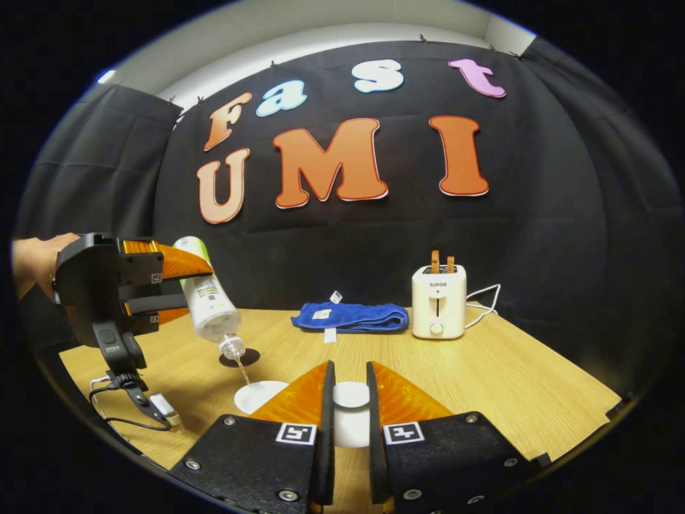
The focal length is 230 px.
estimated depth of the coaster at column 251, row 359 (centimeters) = 41.7
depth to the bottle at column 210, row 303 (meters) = 0.213
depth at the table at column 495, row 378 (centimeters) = 24.6
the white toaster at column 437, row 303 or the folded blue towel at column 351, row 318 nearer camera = white toaster
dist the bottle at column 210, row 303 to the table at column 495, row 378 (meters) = 0.416
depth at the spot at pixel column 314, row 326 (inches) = 23.1
